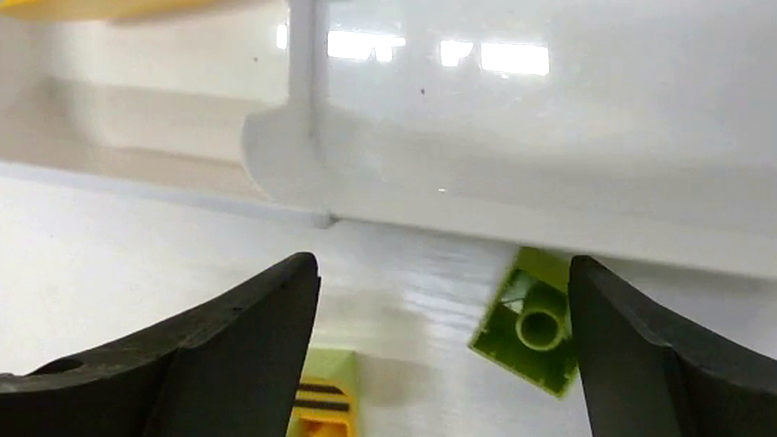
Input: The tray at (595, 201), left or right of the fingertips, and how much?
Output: The horizontal offset in the image from the tool tip to the tray at (595, 201) is 4.5 cm right.
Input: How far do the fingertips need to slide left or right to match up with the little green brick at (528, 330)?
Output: In the left-right direction, the little green brick at (528, 330) is displaced from the claw by 2.5 cm right.
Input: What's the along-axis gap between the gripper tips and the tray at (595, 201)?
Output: The along-axis distance from the fingertips to the tray at (595, 201) works out to 2.5 cm.
